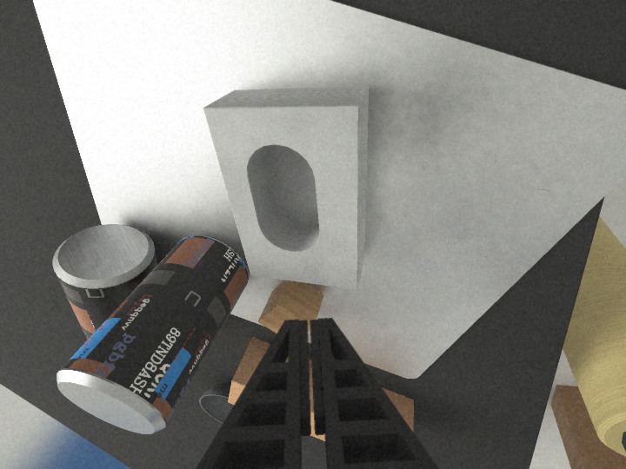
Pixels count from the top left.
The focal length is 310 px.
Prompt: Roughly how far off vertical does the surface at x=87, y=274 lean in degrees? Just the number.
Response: 1

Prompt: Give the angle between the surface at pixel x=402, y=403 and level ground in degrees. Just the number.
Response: 90

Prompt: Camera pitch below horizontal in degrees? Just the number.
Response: 49

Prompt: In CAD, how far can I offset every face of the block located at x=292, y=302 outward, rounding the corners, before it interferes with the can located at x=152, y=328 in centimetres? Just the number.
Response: 2.2

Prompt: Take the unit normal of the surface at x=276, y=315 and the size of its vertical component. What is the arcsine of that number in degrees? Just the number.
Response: 90

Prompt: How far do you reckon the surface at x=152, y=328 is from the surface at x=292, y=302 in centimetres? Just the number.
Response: 9.4

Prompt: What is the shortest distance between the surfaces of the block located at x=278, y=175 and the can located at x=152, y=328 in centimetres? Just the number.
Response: 2.7

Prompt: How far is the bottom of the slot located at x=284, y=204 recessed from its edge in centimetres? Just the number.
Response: 2.7

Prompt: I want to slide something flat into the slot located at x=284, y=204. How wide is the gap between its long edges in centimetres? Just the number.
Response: 3.6

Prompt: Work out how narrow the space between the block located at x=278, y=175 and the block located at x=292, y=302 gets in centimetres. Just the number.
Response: 2.7

